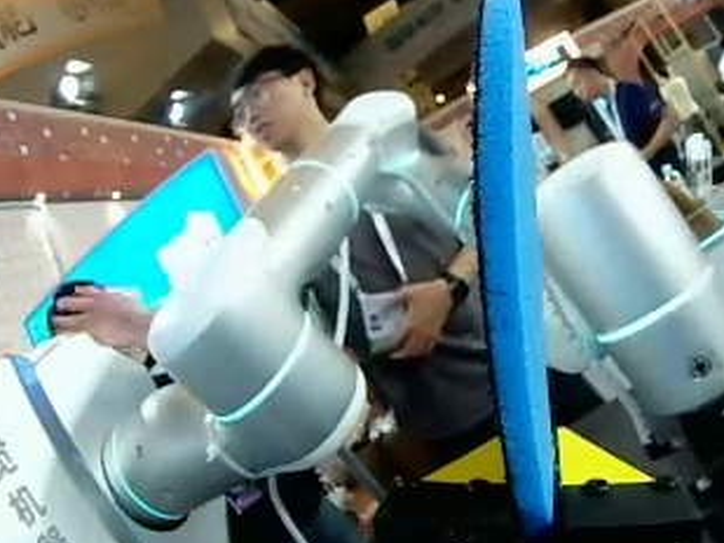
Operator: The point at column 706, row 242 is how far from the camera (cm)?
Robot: I'd estimate 119.6 centimetres.
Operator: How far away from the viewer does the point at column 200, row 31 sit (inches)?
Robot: That's 170.3 inches.
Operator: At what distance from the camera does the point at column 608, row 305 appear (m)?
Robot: About 0.281 metres.
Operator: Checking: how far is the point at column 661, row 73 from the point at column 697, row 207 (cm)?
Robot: Best guess: 553.1 centimetres.
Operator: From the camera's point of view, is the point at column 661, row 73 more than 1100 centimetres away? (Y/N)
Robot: N
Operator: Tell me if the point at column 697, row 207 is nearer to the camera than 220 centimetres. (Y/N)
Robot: Y
